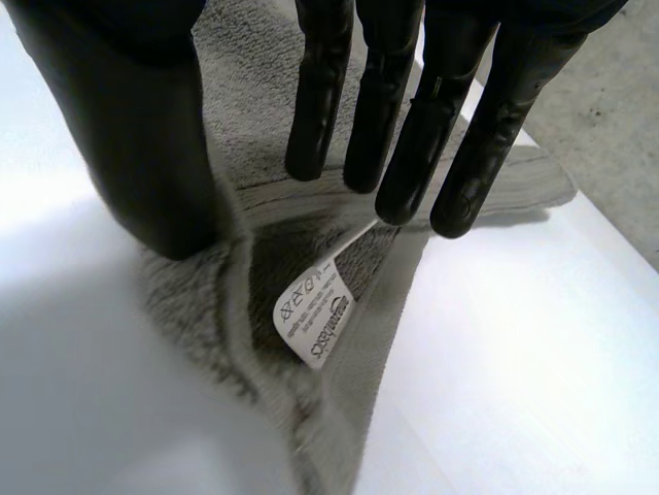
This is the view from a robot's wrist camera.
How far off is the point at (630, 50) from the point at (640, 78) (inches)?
roughly 1.5in
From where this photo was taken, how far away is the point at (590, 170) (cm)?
Its depth is about 55.3cm.
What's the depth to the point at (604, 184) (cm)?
It's 54.6cm away.
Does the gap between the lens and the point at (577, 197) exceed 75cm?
No
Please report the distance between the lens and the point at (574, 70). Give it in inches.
Close to 21.2in.
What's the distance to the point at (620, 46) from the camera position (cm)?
It's roughly 50.3cm from the lens.
